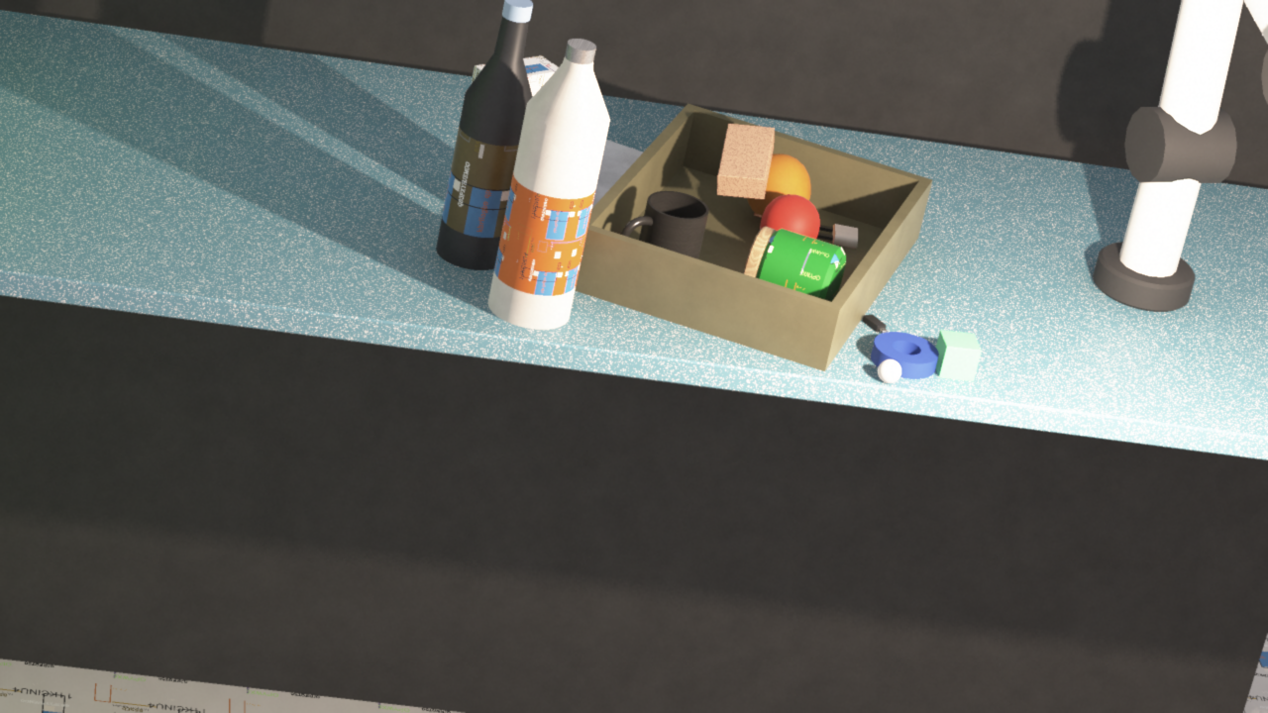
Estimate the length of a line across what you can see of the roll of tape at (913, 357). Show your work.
Physical size ≈ 7.0 cm
Edges: (872, 347), (936, 363)
Size in the image = √((936 - 872)² + (363 - 347)²) = 66 px
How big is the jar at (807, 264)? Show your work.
Physical size ≈ 10.3 cm
Edges: (751, 247), (842, 276)
Size in the image = √((842 - 751)² + (276 - 247)²) = 96 px
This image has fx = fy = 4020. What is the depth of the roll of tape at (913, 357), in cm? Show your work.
Depth = focal length × physical size / size in the image = 4020 × 7.0 / 66 = 426.4 cm
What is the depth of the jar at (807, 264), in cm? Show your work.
Depth = focal length × physical size / size in the image = 4020 × 10.3 / 96 = 431.3 cm
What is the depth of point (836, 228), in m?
4.572
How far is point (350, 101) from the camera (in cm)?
466.5
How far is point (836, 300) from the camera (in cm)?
426.8
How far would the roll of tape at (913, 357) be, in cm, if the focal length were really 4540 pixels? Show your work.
Depth = focal length × physical size / size in the image = 4540 × 7.0 / 66 = 481.5 cm
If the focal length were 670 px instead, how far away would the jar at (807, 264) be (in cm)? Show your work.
Depth = focal length × physical size / size in the image = 670 × 10.3 / 96 = 71.9 cm
